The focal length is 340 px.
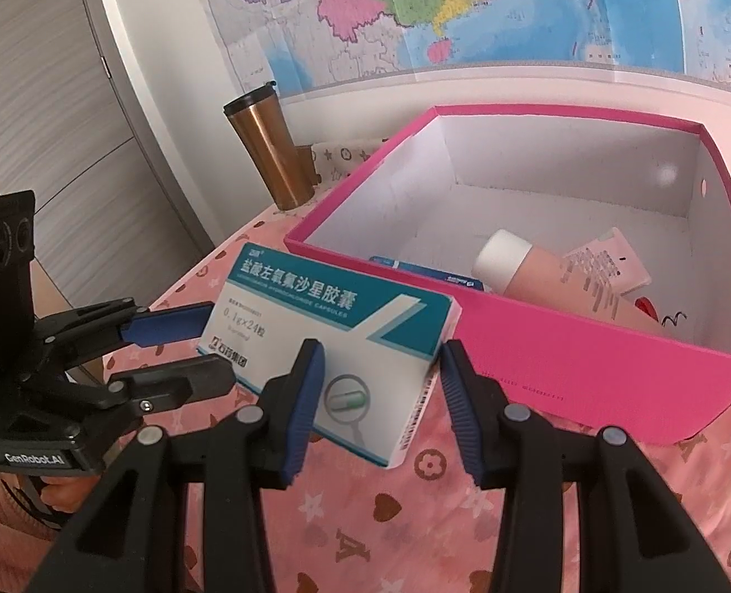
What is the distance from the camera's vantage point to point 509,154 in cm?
31.9

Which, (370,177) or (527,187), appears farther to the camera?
(527,187)

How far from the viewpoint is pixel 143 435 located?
67 mm

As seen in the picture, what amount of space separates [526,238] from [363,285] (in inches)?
9.02

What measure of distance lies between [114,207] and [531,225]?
4.645 ft

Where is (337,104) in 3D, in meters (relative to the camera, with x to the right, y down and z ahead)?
(-0.048, -0.302, 0.478)

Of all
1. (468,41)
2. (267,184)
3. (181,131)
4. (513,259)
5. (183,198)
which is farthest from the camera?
(183,198)

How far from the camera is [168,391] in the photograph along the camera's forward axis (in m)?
0.113

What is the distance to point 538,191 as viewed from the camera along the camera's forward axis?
329 mm

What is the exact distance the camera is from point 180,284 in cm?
44.8

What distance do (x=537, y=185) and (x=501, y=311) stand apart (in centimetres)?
25.5

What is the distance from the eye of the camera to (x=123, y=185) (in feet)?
3.476

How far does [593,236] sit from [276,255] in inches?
10.93

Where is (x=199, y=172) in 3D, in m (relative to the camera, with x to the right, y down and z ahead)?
(-0.652, -0.467, 1.158)

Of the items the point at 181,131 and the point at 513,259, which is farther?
the point at 181,131

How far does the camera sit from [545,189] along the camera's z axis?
0.321 meters

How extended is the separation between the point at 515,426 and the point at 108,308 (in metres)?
0.211

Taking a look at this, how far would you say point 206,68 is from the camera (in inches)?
25.47

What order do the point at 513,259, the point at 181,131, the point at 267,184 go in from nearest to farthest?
the point at 513,259 → the point at 267,184 → the point at 181,131

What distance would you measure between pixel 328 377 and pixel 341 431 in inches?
0.82

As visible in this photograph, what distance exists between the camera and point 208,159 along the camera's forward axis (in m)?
1.027

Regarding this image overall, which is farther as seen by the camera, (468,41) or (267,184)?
(267,184)

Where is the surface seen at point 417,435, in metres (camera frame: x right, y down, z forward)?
(0.033, 0.093, 0.213)
